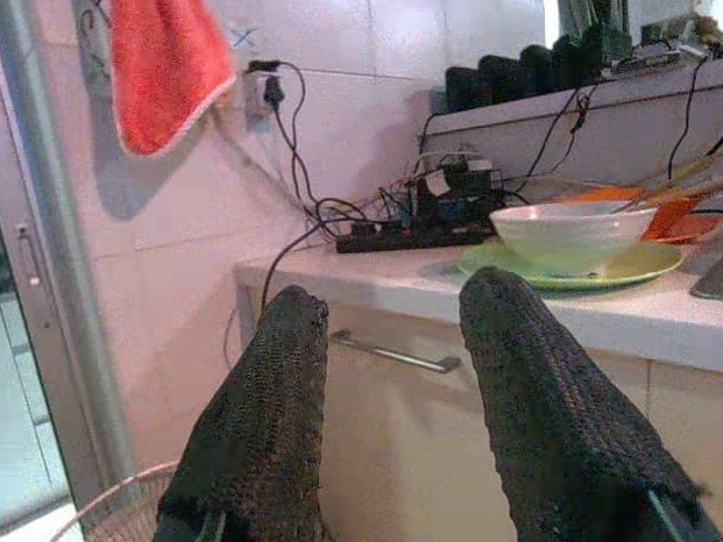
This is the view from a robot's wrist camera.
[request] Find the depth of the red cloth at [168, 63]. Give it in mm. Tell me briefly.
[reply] The distance between the lens and the red cloth at [168, 63] is 596 mm.
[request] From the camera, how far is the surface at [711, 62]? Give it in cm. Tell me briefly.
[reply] From the lens, the surface at [711, 62] is about 69.6 cm away.
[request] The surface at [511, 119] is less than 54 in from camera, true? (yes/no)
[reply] yes
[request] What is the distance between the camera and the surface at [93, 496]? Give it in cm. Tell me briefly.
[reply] The camera sees the surface at [93, 496] at a depth of 76.5 cm.
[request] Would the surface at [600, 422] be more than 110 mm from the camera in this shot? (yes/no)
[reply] no
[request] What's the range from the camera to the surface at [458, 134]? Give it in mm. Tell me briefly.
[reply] The surface at [458, 134] sits 1041 mm from the camera.
